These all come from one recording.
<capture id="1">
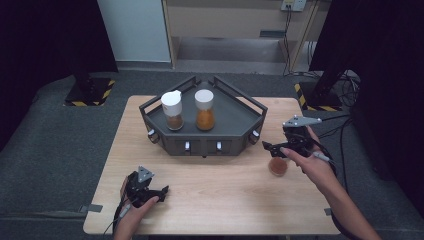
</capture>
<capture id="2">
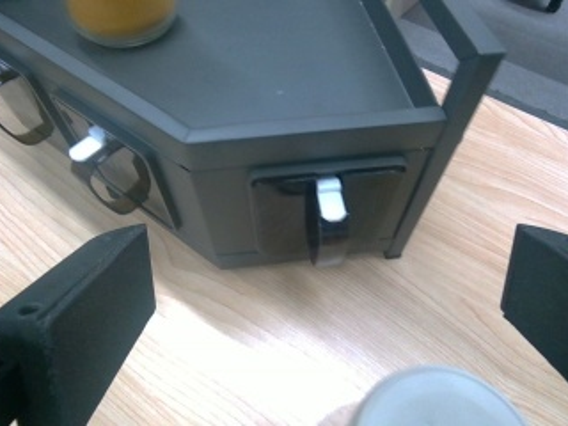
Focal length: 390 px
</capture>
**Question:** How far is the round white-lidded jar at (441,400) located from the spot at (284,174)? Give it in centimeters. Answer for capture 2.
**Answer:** Approx. 11.1 centimeters

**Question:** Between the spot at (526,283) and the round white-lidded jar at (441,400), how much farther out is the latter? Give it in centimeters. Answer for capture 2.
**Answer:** Approx. 2.2 centimeters

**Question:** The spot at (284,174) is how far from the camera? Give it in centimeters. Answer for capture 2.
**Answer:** Approx. 18.1 centimeters

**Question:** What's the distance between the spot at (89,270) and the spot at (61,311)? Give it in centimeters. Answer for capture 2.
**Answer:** Approx. 1.2 centimeters

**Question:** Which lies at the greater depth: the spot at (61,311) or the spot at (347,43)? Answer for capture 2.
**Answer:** The spot at (347,43)

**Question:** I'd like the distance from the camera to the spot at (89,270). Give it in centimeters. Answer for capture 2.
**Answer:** Approx. 7.1 centimeters

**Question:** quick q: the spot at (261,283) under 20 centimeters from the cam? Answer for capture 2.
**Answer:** No

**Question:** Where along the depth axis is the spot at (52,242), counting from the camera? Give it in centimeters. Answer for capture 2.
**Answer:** Approx. 28.3 centimeters

